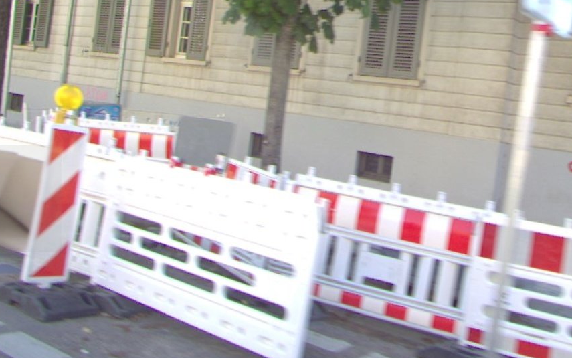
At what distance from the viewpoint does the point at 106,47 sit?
16.6 metres

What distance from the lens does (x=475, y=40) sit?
398 inches

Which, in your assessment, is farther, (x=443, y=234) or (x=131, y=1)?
(x=131, y=1)

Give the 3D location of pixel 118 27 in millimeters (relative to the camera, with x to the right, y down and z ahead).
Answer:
(-3890, -3479, 16384)

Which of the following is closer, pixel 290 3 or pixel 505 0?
pixel 290 3

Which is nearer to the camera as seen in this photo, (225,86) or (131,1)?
(225,86)

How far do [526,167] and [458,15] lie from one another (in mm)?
2631

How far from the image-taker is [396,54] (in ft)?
36.4

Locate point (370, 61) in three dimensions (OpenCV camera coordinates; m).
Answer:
(1.50, -1.98, 11.46)

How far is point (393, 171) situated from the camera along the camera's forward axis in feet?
36.4

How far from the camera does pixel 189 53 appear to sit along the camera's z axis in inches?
568

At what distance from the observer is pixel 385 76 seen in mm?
11220

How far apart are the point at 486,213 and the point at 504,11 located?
3.06 meters

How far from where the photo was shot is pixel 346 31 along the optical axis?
1180cm

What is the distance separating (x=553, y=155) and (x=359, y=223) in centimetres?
534

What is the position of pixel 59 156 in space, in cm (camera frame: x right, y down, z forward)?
(-157, -17, 503)

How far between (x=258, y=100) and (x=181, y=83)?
2225mm

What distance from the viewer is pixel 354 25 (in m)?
11.7

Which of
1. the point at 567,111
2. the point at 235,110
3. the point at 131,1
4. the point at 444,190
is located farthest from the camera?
the point at 131,1

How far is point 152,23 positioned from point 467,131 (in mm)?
7976

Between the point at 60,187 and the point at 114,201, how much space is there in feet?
1.26

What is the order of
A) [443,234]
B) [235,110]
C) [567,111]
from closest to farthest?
[443,234]
[567,111]
[235,110]

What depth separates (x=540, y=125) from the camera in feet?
31.8
